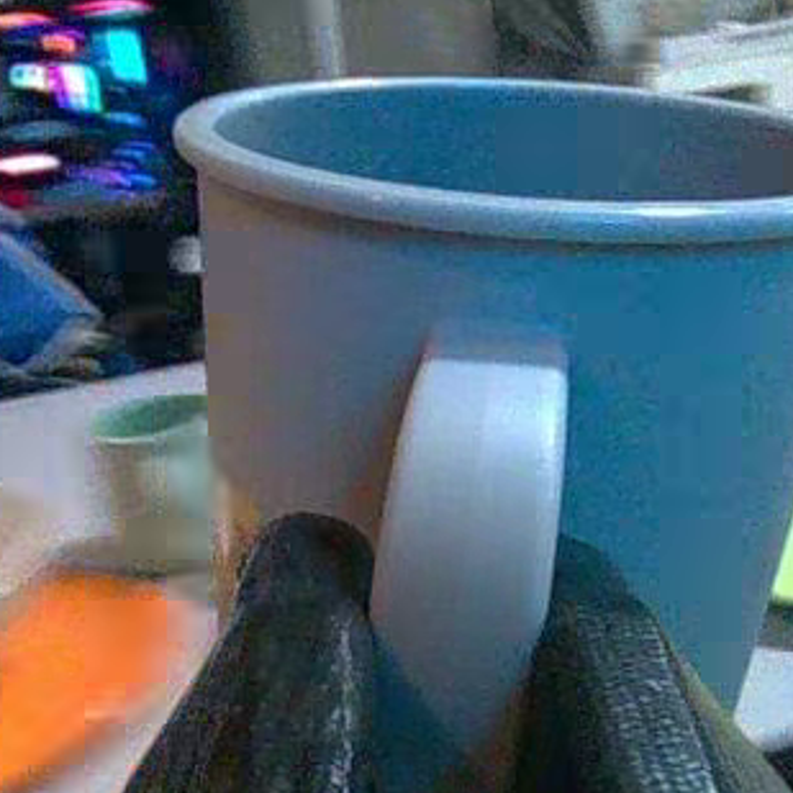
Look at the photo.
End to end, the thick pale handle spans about 3.6 cm.
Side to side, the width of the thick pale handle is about 1.2 cm.
